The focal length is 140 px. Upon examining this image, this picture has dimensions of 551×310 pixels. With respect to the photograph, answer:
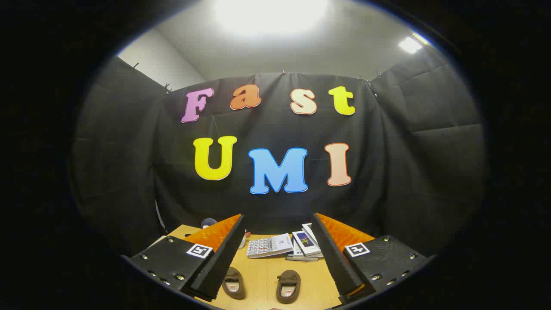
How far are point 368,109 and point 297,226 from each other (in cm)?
103.0

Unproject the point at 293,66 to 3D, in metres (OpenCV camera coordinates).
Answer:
(0.215, -1.559, 1.641)

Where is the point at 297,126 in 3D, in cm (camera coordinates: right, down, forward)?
(10.6, -20.2, 78.7)

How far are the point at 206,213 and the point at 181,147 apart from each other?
0.55 meters

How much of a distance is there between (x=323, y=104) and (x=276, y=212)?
812mm

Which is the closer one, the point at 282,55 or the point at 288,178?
the point at 288,178

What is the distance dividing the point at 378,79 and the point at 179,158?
5.418ft

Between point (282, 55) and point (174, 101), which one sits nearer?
point (174, 101)

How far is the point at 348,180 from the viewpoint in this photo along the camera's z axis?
766 mm

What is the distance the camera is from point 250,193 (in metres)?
0.77

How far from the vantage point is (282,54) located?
4.717 feet

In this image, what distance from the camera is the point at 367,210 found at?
2.437 feet

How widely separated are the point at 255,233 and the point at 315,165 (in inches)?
24.86

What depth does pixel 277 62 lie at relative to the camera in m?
1.60

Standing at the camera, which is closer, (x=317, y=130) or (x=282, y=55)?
(x=317, y=130)

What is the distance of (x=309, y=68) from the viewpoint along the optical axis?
64.78 inches

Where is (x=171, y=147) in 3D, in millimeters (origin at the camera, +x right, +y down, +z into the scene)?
(-792, -81, 780)

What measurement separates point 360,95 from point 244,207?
3.840ft

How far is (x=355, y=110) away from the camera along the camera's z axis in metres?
0.79

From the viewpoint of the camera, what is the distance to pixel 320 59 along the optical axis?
145.7cm

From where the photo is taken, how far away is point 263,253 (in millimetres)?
490
